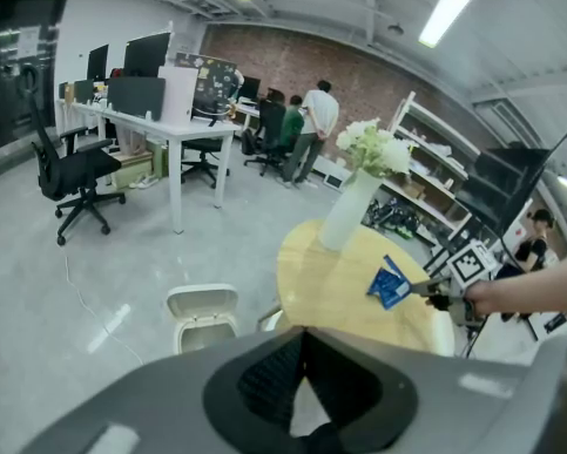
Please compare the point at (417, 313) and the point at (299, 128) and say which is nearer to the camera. The point at (417, 313).
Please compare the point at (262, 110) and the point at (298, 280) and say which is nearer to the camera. The point at (298, 280).
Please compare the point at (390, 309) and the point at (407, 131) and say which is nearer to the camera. The point at (390, 309).
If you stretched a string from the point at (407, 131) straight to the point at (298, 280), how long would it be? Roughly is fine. 10 feet.
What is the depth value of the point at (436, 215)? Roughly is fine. 8 feet.
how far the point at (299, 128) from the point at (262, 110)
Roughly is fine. 2 feet.
